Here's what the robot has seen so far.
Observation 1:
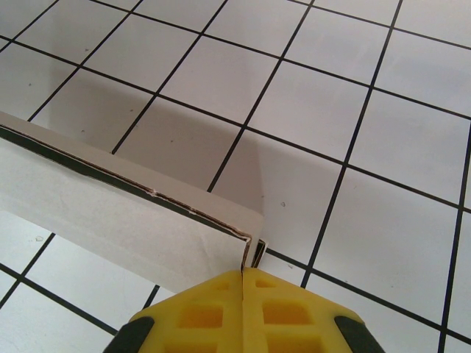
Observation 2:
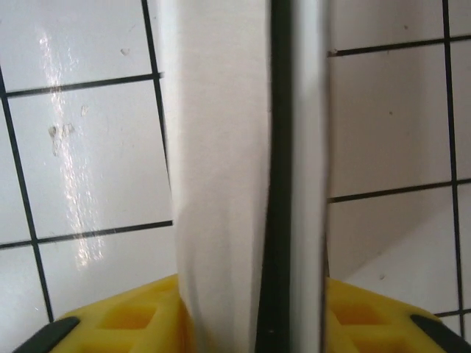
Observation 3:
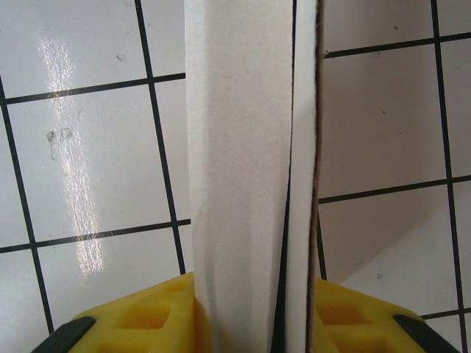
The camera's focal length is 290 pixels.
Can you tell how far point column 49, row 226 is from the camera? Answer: roughly 20.1 cm
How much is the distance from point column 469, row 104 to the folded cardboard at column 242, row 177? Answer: roughly 22.7 cm
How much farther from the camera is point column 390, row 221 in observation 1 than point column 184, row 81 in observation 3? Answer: 4.1 cm
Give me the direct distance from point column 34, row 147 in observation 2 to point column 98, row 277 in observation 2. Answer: roughly 9.9 cm
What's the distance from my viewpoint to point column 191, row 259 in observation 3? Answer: roughly 20.7 cm
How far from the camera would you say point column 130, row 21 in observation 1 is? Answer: roughly 35.1 cm
